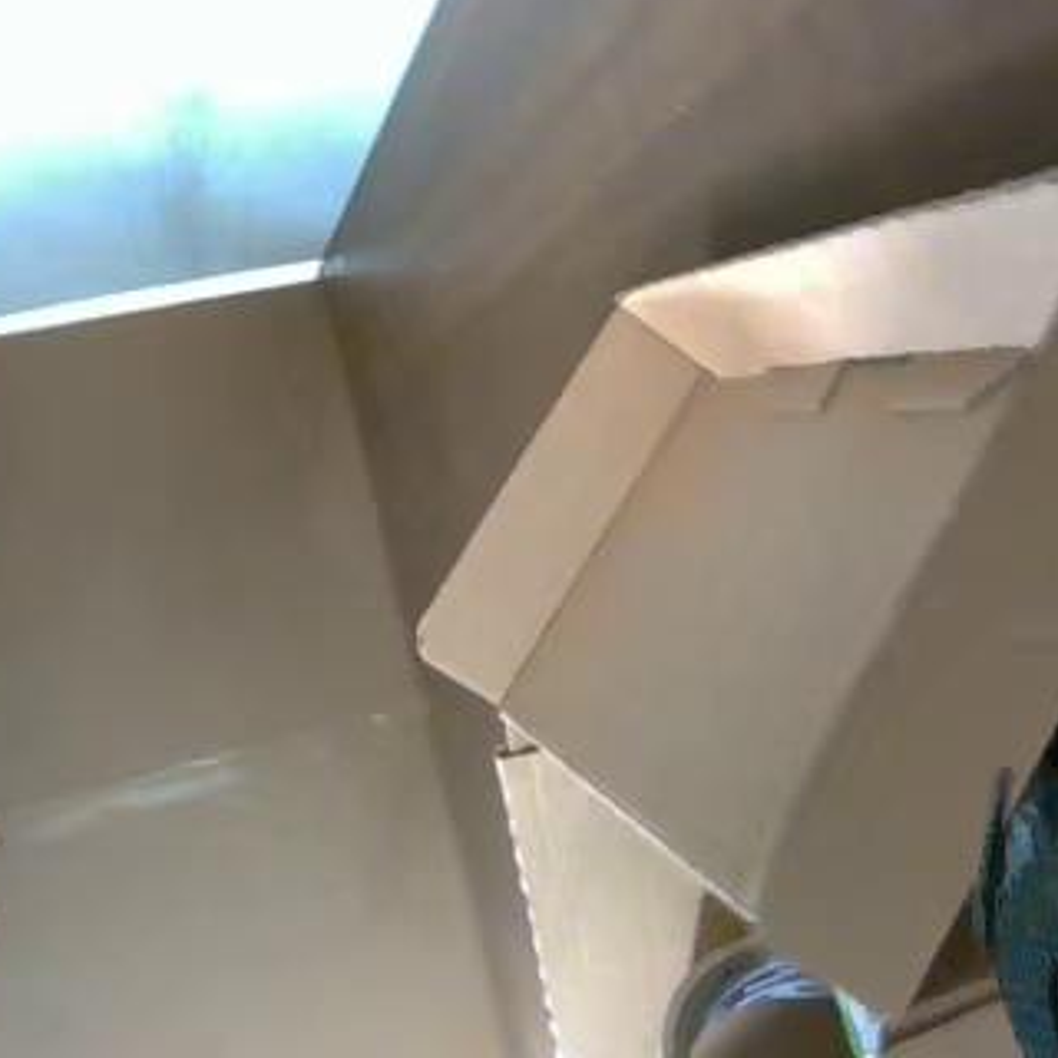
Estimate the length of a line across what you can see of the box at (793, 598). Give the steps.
True size ≈ 15.7 cm
Opposite edges: (652, 831), (1052, 173)
Size in the image = √((1052 - 652)² + (831 - 173)²) = 770 px
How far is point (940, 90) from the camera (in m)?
0.25
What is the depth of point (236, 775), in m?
0.96
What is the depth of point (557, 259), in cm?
47.7
